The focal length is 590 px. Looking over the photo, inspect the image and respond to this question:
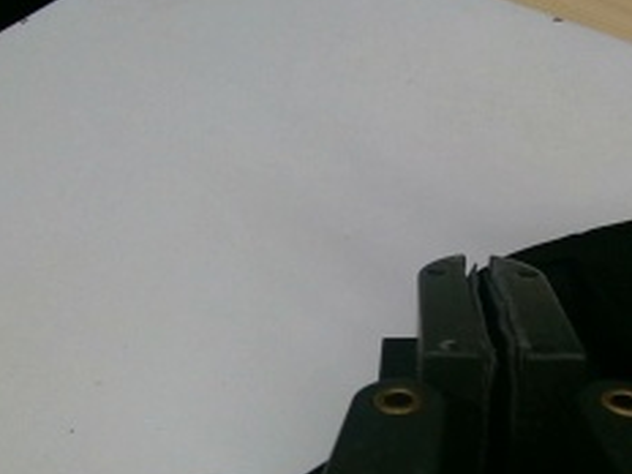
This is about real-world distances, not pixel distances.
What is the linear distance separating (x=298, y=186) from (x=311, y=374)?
0.226ft

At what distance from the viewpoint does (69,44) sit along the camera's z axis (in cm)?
28.3

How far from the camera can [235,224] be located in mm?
196

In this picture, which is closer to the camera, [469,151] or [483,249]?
[483,249]

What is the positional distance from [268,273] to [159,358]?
1.50 inches

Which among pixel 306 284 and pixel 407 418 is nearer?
pixel 407 418

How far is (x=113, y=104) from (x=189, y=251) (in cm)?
8.8

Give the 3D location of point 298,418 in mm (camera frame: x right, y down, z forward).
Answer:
(-4, 46, 150)

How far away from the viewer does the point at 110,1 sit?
11.79 inches

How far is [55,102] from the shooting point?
25.8 centimetres

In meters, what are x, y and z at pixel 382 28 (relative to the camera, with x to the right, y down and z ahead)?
(0.028, -0.086, 0.246)

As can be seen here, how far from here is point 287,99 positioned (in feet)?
0.755

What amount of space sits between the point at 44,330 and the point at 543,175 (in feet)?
0.518

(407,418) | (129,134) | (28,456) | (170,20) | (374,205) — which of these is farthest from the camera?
(170,20)

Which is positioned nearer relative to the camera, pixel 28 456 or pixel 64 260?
pixel 28 456

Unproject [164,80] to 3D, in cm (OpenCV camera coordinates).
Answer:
(-5.9, -6.2, 25.2)

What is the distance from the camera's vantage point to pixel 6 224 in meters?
0.219

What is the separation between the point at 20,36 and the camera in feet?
0.967

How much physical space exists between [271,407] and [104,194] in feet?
0.345

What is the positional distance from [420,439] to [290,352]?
0.337 ft

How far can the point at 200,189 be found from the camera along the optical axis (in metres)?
0.210

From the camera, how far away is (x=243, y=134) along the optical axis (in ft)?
0.731

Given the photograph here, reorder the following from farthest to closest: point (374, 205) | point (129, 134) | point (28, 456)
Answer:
point (129, 134) > point (374, 205) > point (28, 456)
